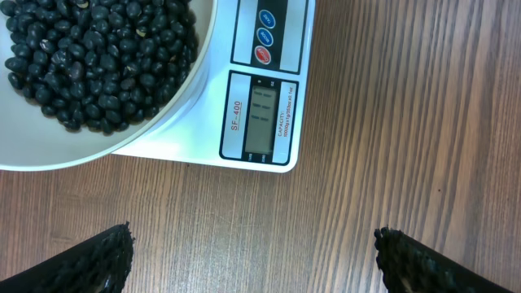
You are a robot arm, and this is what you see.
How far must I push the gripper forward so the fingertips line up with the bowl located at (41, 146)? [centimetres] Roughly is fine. 6 cm
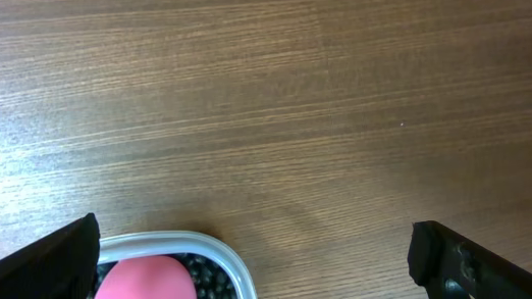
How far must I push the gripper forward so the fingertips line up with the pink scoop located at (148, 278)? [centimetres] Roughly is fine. 7 cm
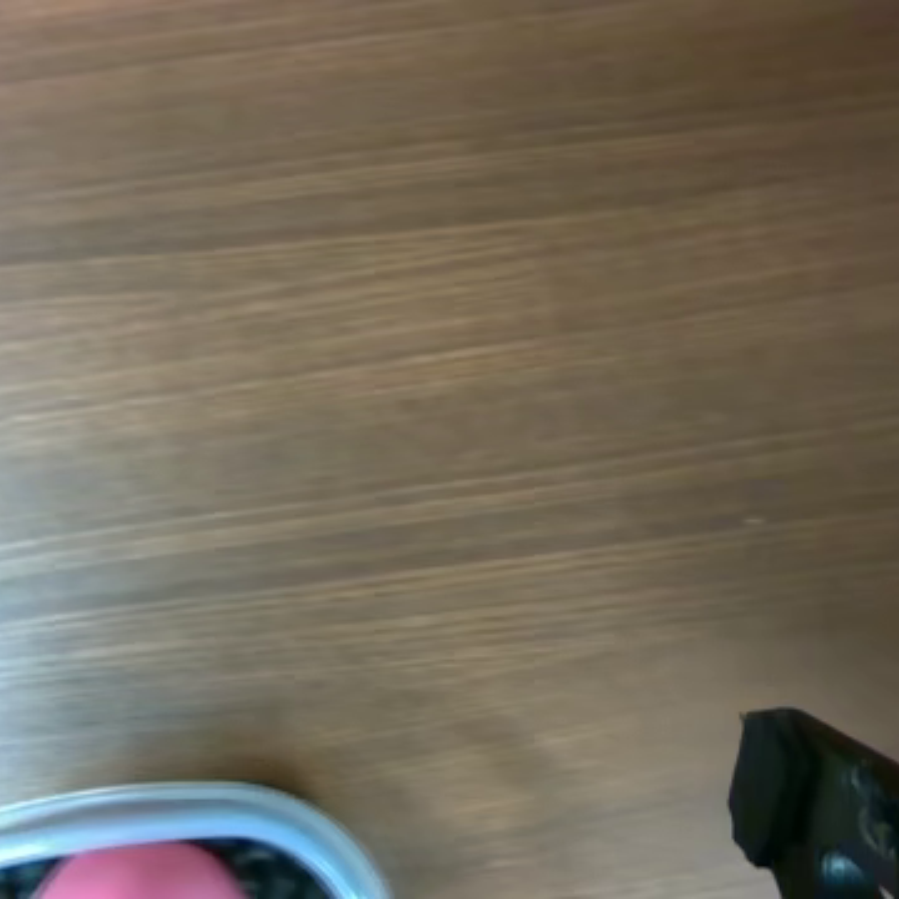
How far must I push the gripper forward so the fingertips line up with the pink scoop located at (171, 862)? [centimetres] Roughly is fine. 8 cm
